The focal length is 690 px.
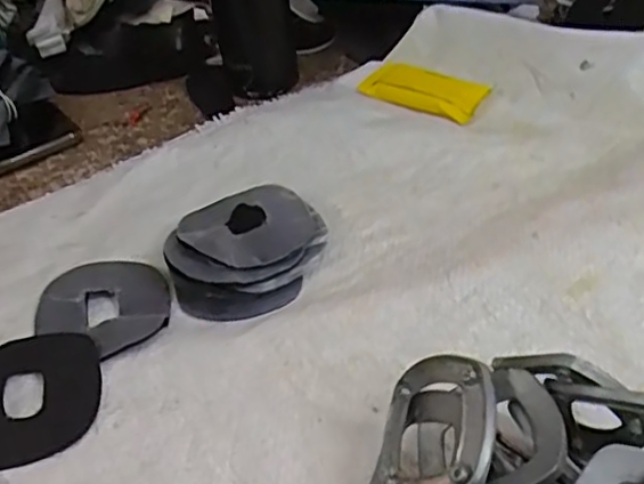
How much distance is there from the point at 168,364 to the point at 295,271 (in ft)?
0.303

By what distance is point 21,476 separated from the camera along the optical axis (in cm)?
32.8

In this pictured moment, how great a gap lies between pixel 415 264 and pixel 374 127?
15.9 centimetres

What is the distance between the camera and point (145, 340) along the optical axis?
15.06 inches

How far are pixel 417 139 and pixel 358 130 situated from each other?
4.7cm

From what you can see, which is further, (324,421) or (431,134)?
(431,134)

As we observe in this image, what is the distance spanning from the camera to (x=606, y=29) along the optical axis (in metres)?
0.562

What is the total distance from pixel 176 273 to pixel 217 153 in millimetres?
146

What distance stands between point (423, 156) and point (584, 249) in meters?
0.149

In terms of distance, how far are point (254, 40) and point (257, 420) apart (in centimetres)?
36.0

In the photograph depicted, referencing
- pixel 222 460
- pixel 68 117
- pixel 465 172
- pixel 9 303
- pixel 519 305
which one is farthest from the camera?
pixel 68 117

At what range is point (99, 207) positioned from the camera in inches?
19.13

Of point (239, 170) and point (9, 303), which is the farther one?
point (239, 170)

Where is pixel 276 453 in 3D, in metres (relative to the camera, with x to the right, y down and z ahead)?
(-0.022, 0.101, 0.330)

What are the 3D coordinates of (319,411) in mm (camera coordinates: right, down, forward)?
(-1, 84, 345)

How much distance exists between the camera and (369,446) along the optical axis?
32.8cm

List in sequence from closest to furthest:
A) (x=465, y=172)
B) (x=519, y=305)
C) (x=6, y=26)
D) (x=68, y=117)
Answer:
(x=519, y=305), (x=465, y=172), (x=68, y=117), (x=6, y=26)

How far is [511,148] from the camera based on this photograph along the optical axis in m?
0.507

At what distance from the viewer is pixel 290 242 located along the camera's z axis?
16.37 inches

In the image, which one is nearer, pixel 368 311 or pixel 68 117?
pixel 368 311

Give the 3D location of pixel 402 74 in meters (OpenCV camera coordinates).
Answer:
(0.069, -0.143, 0.595)

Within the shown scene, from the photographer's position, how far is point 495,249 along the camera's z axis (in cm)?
40.8

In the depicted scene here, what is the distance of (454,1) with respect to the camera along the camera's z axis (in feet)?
2.053
